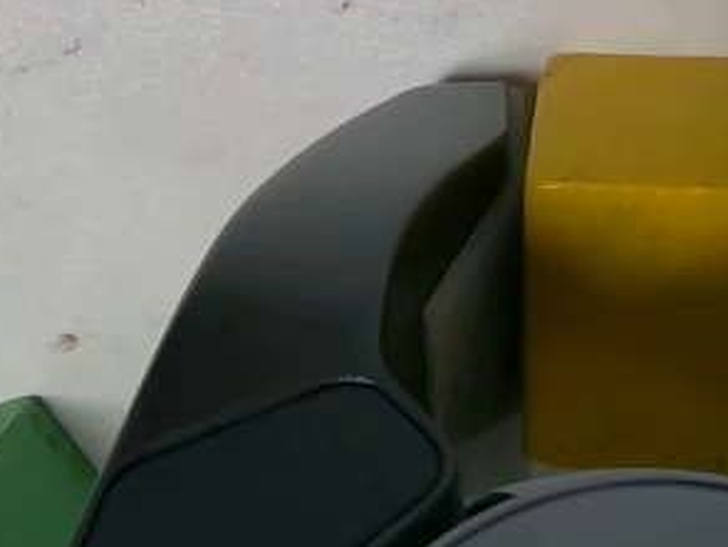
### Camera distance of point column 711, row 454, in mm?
113

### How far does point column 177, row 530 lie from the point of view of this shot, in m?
0.074

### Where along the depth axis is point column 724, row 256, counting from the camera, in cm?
10.1

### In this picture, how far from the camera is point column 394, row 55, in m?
0.135

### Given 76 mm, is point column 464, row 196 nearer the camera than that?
no

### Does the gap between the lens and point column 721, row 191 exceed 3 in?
yes

